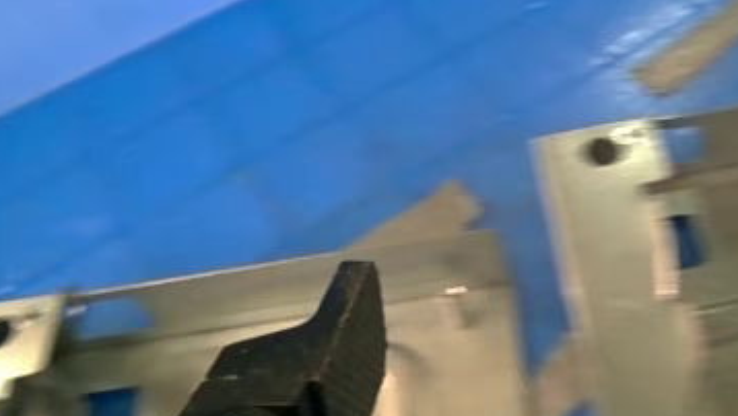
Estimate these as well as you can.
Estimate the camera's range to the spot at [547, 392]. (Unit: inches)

8.5 in

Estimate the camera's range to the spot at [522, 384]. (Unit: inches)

8.6 in

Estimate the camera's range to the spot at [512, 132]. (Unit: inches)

10.6 in

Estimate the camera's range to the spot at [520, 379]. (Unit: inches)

8.7 in

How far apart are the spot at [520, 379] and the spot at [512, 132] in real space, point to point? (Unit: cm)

8.2 cm

